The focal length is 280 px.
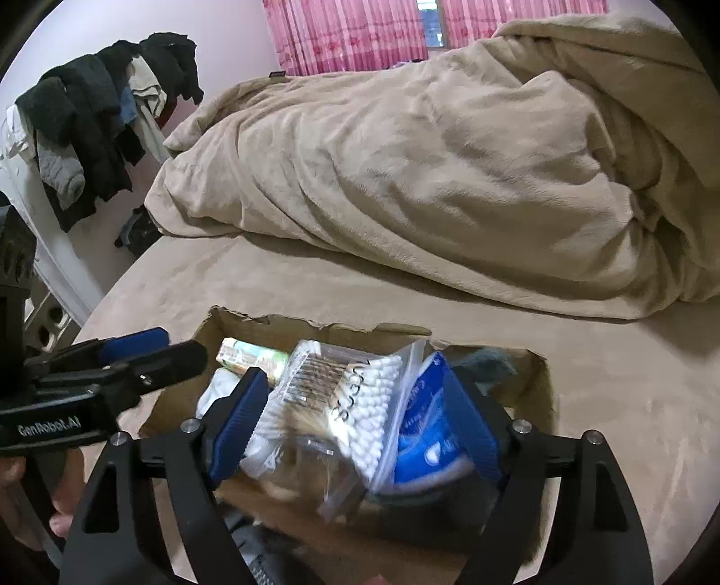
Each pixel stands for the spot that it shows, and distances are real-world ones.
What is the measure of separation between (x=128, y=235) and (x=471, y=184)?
1.624 meters

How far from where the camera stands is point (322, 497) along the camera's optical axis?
11.6 cm

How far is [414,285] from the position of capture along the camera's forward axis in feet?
0.931

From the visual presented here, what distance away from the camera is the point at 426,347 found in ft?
0.507

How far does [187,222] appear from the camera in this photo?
481mm

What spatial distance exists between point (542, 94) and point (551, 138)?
5.9 centimetres

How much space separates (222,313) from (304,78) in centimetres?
63.0

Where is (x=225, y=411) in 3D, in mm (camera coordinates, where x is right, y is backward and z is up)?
(-45, -82, -40)

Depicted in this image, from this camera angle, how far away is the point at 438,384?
0.441 ft

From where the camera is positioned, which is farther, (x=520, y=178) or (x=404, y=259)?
(x=404, y=259)

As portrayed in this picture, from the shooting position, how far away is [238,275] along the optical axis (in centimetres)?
35.0

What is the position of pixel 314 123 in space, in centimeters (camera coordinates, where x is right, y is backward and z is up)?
(-5.0, -28.7, 20.7)

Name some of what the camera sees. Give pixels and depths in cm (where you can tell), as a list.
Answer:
- box [306, 332]: 18.8 cm
- blue pack [427, 427]: 12.1 cm
- tissue pack [251, 353]: 19.2 cm
- rack [91, 125]

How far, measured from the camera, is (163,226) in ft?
1.615

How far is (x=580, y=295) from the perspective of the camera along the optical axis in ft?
0.695

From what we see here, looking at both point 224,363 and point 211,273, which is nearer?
point 224,363

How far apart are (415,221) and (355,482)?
8.54 inches

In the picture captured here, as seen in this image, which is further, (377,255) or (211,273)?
(211,273)
